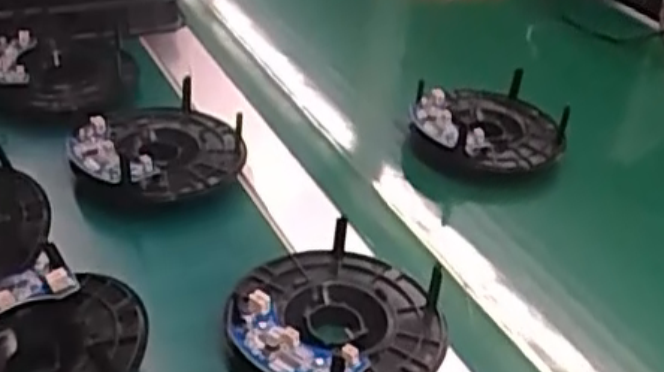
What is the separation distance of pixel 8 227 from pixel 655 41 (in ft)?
2.046

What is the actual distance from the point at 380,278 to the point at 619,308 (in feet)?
2.256

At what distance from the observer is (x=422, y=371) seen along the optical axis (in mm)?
375

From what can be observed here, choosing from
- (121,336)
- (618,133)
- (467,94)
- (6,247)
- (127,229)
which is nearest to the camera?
(121,336)

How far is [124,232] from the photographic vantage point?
452 mm

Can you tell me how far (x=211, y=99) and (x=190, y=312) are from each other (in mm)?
197

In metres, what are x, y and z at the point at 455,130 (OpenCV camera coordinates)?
(0.081, -0.036, 0.556)

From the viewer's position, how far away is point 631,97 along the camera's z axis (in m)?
0.851

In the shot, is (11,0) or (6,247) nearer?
(6,247)

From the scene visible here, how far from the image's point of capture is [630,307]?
1.033 metres

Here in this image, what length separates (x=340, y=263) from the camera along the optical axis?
1.422 ft

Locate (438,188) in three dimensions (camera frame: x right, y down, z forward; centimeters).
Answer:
(7.1, 0.2, 56.0)

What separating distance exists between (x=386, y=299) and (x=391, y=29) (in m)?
1.003

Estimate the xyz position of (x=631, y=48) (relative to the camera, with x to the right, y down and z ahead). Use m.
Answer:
(0.282, -0.129, 0.801)

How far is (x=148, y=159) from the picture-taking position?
0.483 m

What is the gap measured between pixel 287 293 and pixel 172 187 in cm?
10.7

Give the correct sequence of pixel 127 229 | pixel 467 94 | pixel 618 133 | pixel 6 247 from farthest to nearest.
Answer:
pixel 618 133 → pixel 467 94 → pixel 127 229 → pixel 6 247

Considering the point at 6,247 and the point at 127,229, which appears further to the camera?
the point at 127,229

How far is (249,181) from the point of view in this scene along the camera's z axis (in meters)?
0.500

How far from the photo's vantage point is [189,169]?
19.34 inches

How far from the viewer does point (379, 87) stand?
57.63 inches

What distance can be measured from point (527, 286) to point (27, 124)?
0.324m
